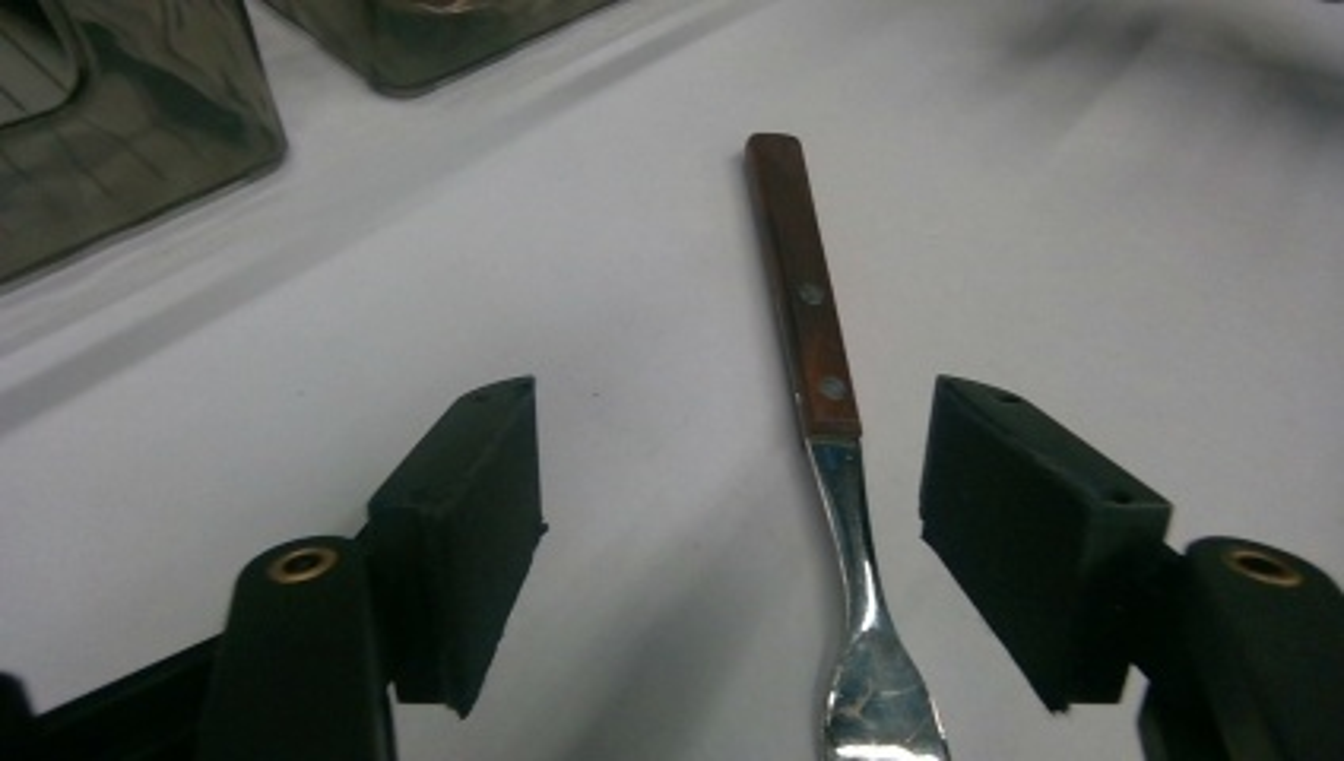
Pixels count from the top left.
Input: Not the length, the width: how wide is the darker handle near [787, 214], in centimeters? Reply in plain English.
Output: A grasp on the darker handle near [787, 214] requires a jaw opening of about 1.4 centimeters.
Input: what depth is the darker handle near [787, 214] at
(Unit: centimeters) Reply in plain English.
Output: The darker handle near [787, 214] appears at a camera distance of 17.9 centimeters.
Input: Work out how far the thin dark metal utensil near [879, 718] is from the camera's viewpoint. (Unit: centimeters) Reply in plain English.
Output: The thin dark metal utensil near [879, 718] sits 12.1 centimeters from the camera.
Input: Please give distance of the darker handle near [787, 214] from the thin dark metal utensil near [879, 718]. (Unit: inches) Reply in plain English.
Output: Measured in 3D, the distance from the darker handle near [787, 214] to the thin dark metal utensil near [879, 718] is 4.7 inches.
